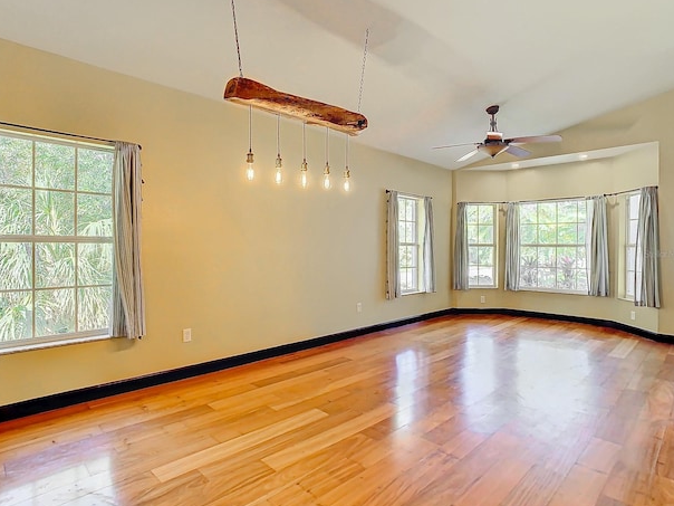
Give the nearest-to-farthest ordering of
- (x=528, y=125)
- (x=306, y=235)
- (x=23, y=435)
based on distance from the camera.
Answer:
(x=23, y=435)
(x=306, y=235)
(x=528, y=125)

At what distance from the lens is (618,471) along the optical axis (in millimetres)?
2452

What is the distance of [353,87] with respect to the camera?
442cm

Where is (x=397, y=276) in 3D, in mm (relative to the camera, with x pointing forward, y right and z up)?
(6485, 971, -376)

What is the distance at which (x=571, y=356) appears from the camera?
4.99 metres

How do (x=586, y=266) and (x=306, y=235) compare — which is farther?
(x=586, y=266)

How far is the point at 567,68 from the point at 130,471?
5.58 meters

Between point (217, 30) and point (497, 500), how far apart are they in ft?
12.3

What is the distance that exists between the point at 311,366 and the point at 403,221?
11.4ft

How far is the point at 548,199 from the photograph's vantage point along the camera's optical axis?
24.6 ft

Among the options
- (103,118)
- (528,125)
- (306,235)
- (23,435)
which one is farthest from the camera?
(528,125)

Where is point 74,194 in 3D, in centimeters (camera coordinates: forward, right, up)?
(343, -226, 50)

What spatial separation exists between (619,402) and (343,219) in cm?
367

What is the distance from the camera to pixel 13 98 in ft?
9.98

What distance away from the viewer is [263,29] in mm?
3304

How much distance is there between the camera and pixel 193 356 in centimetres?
410

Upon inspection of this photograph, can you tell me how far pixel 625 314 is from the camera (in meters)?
6.51

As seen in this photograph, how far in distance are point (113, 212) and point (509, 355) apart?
183 inches

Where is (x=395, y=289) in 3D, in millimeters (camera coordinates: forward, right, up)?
(6460, 932, -588)

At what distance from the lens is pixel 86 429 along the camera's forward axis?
115 inches

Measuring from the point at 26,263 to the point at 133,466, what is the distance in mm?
1904

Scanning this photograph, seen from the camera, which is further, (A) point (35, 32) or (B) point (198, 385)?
(B) point (198, 385)
